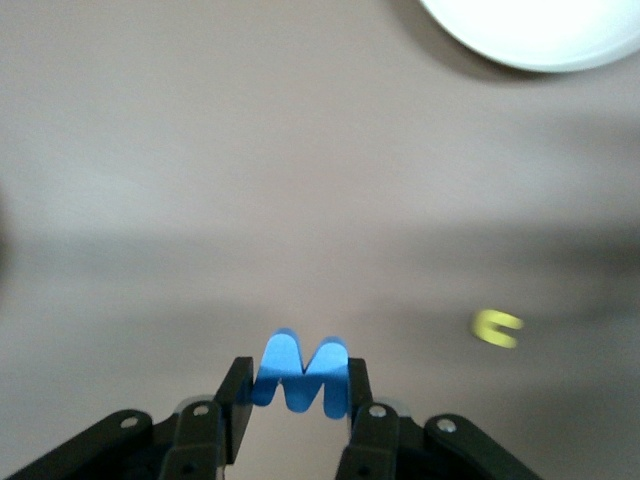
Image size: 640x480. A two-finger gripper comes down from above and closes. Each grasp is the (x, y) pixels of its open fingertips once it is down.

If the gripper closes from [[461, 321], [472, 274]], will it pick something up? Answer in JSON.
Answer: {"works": false, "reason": "misses"}

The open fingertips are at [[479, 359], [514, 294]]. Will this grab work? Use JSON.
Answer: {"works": true}

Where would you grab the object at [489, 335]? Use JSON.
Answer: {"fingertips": [[475, 366], [517, 286]]}

